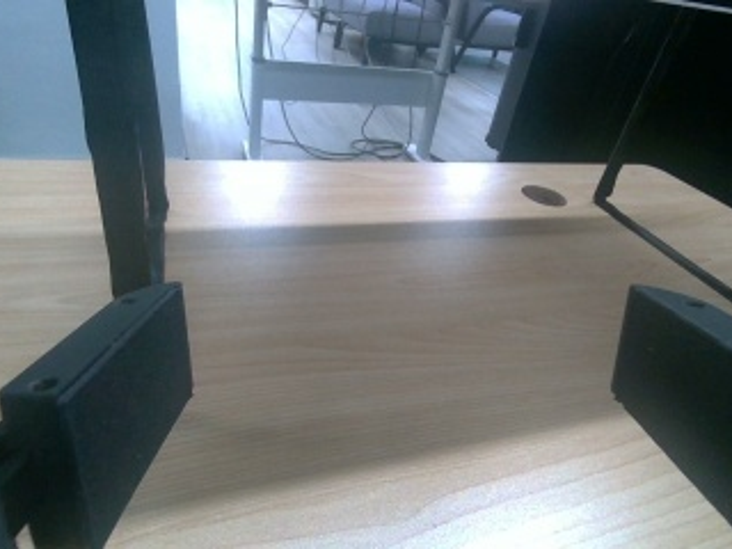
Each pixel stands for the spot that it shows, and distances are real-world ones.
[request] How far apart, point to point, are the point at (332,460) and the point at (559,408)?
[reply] approx. 11.7 cm
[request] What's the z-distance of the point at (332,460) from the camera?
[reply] approx. 20.3 cm
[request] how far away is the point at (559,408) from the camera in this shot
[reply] approx. 24.6 cm
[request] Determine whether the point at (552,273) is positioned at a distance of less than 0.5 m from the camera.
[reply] yes
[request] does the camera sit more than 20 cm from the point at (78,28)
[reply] no
